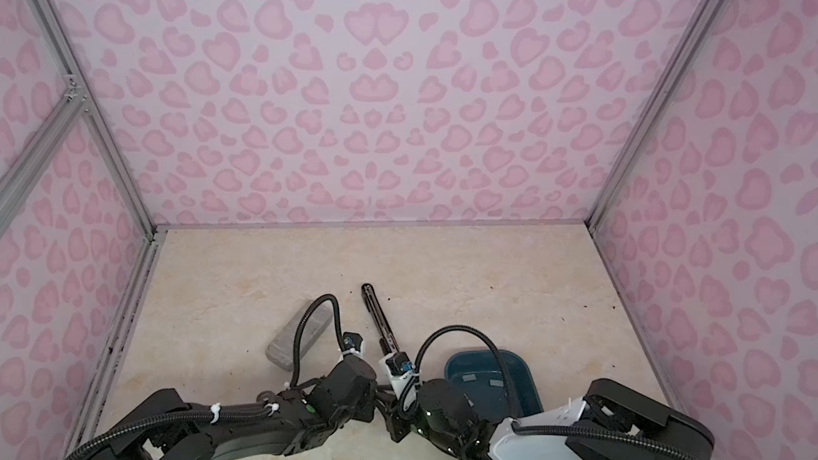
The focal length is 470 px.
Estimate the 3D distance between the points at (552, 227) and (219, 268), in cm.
86.9
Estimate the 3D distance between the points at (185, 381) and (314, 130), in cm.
61.2
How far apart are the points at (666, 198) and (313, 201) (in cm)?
80.5
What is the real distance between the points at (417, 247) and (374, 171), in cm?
22.0
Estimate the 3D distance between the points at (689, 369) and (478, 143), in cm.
64.6
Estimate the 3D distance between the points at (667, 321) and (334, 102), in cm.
86.4
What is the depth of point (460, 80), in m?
0.98
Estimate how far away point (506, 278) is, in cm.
112.8
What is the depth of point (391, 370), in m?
0.78
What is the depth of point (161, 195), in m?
1.19
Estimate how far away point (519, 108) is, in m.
1.02
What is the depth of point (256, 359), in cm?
98.9
